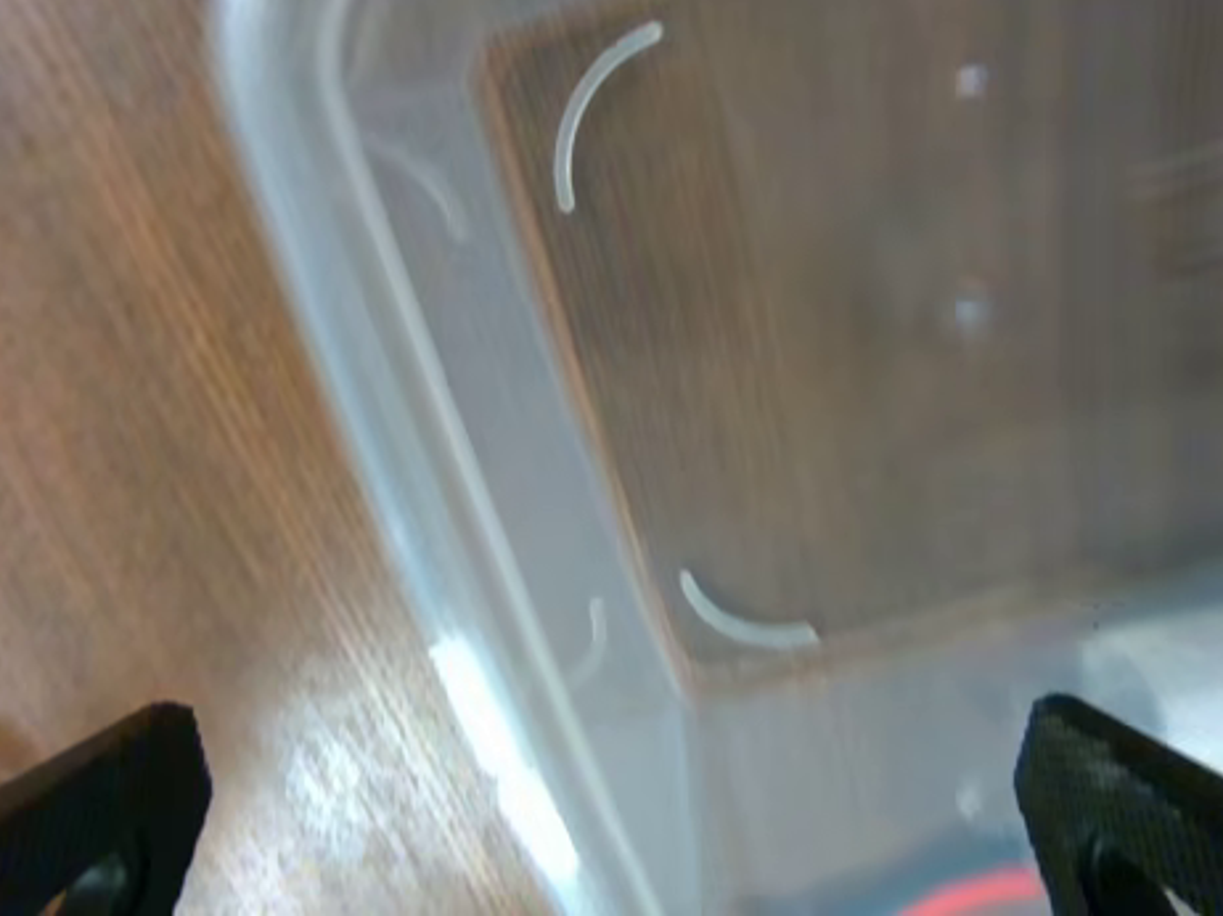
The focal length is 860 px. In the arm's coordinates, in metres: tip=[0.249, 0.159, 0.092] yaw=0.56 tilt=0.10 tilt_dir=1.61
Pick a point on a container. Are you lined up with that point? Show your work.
Container: at (877, 292)
Going straight down, the gripper lands at: (592, 422)
Gap right in the picture ≈ 0.062 m
Gap up in the picture ≈ 0.029 m
Picture right, in the arm's axes = (cos(yaw), sin(yaw)) = (cos(0.56), sin(0.56)) = (0.847, 0.531)
Picture up, in the arm's axes = (-sin(yaw), cos(yaw)) = (-0.531, 0.847)
Move = gap right · picture right + gap up · picture up = 0.062 · (0.847, 0.531) + 0.029 · (-0.531, 0.847) = (0.037, 0.057) m
Goal = tip + move = (0.249, 0.159) + (0.037, 0.057) = (0.286, 0.216) m
Length of the move = √(0.037² + 0.057²) = 0.068 m
Lined up (within 0.02 m)? 0.068 ≥ 0.02, so no
